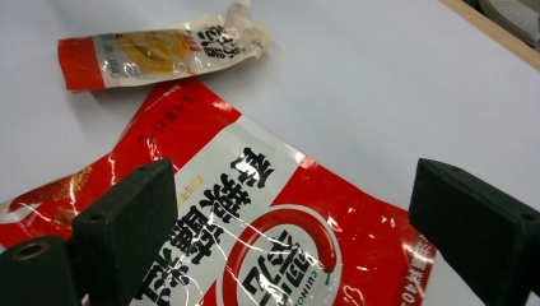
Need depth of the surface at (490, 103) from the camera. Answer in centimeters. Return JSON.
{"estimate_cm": 27.4}

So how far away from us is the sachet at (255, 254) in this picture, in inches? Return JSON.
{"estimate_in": 6.4}

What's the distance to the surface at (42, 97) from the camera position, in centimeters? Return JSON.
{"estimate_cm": 19.7}

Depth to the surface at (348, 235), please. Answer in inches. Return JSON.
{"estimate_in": 7.0}

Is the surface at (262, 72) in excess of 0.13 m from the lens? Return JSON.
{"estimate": true}

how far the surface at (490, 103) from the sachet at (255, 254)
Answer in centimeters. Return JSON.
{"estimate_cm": 27.8}

